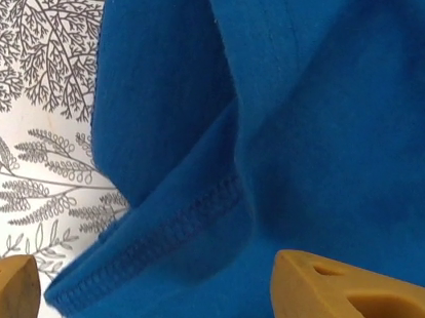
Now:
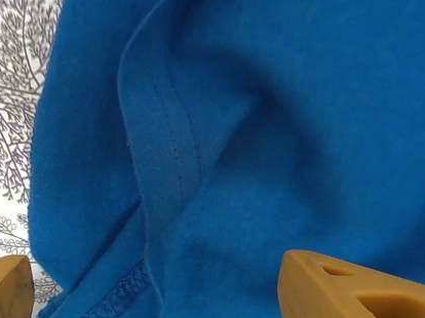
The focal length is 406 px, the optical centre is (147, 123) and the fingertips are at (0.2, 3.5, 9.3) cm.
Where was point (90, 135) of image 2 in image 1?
[163, 32]
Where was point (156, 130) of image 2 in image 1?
[247, 9]
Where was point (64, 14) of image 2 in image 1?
out of view
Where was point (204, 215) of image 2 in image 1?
[290, 129]
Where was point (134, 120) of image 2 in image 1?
out of view
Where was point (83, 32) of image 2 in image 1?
out of view
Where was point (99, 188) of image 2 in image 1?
[170, 93]
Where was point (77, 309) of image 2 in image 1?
[142, 226]
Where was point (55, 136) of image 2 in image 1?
[124, 31]
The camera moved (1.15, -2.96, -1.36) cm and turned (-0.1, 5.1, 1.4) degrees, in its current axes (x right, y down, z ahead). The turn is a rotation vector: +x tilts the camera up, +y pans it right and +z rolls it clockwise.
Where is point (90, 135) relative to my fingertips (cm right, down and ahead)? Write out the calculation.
In image 1: (163, 32)
Lens distortion: small
Corrected for the turn = (163, 32) rotated by (0.1, -5.1, -1.4) degrees = (125, 31)
Shift in y = 31 − 135 = -104 px
Pixels from centre = 31 − 123 = -92 px
Depth = (focal length × move down − pixels from centre × move ahead) / shift = (406 × (-2.96) − (-92) × (-1.36)) / (-104) = (-1201.76 − 125.12) / (-104) = -1326.88 / (-104) = 12.8 cm
Right of the camera = (x − centre x) × depth / focal length = (90 − 147) × 12.8 / 406 = -1.8 cm
Down from the camera = (y − centre y) × depth / focal length = (135 − 123) × 12.8 / 406 = 0.4 cm
Offset = (right, down, depth) − fingertips = (-1.8, 0.4, 12.8) − (0.2, 3.5, 9.3) = (-2.0, -3.1, 3.5) cm
Between the fingers? no
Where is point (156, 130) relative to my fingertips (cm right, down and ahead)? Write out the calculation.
In image 1: (247, 9)
Lens distortion: small
Corrected for the turn = (247, 9) rotated by (0.1, -5.1, -1.4) degrees = (207, 8)
Shift in y = 8 − 130 = -122 px
Pixels from centre = 8 − 123 = -115 px
Depth = (focal length × move down − pixels from centre × move ahead) / shift = (406 × (-2.96) − (-115) × (-1.36)) / (-122) = (-1201.76 − 156.4) / (-122) = -1358.16 / (-122) = 11.1 cm
Right of the camera = (x − centre x) × depth / focal length = (156 − 147) × 11.1 / 406 = 0.2 cm
Down from the camera = (y − centre y) × depth / focal length = (130 − 123) × 11.1 / 406 = 0.2 cm
Offset = (right, down, depth) − fingertips = (0.2, 0.2, 11.1) − (0.2, 3.5, 9.3) = (0.0, -3.3, 1.8) cm
Between the fingers? no
